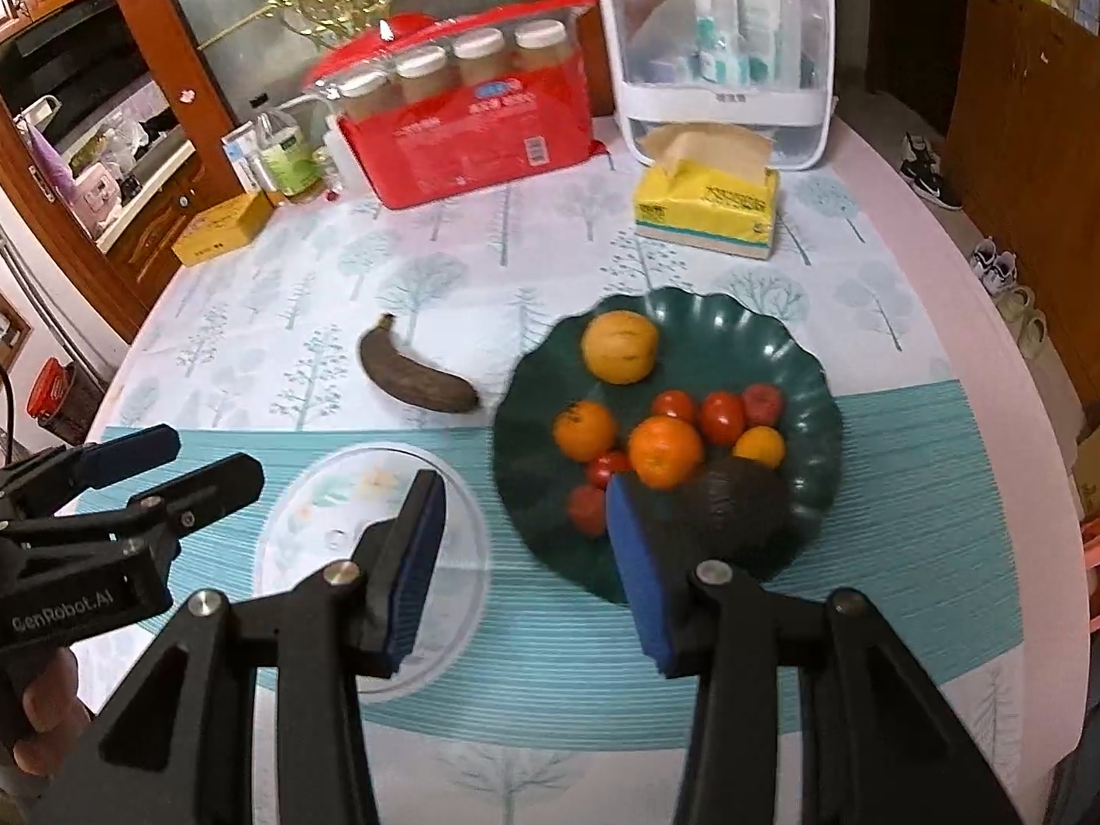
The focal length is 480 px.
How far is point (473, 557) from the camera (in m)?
0.290
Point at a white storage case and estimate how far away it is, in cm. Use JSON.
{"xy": [718, 58], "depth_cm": 39.2}
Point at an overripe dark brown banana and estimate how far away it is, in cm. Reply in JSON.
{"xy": [415, 376], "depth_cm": 35.5}
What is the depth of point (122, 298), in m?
1.062
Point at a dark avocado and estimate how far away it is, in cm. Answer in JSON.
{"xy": [741, 500], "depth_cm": 22.2}
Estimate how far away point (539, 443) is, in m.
0.317
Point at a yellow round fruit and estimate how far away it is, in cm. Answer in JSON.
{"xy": [621, 345], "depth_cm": 30.9}
